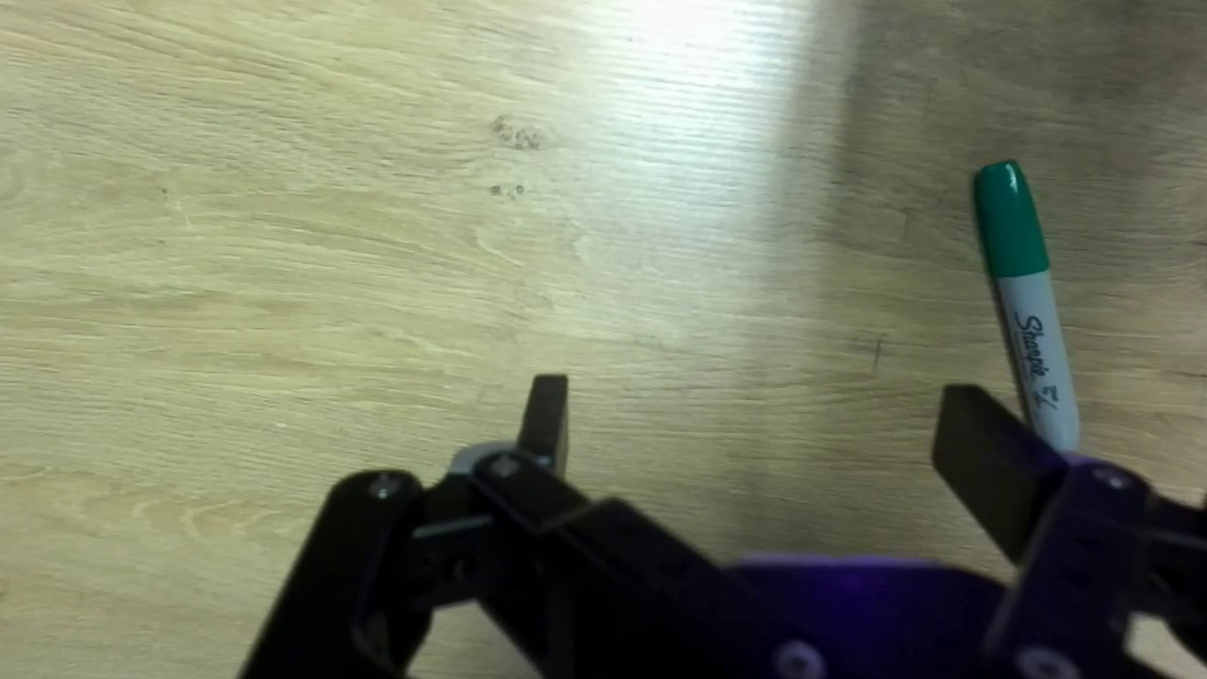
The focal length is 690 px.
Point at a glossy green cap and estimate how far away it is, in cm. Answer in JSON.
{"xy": [1012, 237], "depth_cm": 30.3}
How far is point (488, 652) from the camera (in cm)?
36.6
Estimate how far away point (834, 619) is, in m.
0.085
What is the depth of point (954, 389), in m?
0.155
